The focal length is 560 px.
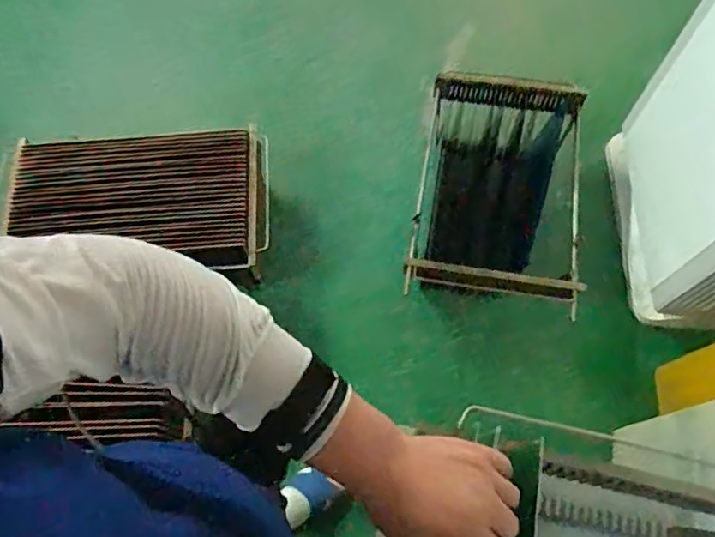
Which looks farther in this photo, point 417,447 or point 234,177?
point 234,177

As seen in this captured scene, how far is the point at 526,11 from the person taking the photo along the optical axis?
2.142 metres

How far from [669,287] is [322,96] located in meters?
1.174

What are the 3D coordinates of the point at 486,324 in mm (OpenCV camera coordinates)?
(351, 153, 1527)

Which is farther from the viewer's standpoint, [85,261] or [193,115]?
[193,115]

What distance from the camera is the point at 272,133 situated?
181.0 cm

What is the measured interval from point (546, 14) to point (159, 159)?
1.538 m

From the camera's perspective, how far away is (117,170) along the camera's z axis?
4.864 ft

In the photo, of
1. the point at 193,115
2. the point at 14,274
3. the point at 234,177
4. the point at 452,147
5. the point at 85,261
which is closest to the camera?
the point at 14,274

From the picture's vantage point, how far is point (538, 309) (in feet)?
4.996

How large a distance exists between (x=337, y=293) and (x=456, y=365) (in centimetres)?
38.6

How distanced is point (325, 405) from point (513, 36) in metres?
2.053

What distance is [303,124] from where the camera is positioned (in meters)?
1.811

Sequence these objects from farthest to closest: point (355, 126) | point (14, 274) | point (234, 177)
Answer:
point (355, 126) > point (234, 177) > point (14, 274)

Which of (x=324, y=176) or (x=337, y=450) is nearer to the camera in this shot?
(x=337, y=450)

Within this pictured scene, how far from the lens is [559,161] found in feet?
5.133

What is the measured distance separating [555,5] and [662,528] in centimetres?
190.0

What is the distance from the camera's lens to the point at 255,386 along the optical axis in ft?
1.294

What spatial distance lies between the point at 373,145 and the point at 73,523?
4.984 ft

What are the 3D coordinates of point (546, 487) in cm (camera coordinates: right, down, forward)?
(29.3, 34.0, 86.9)

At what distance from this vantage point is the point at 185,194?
144.2cm

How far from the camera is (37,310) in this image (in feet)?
0.923

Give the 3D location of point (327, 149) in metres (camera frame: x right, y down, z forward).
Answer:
(-0.094, -0.376, 1.773)
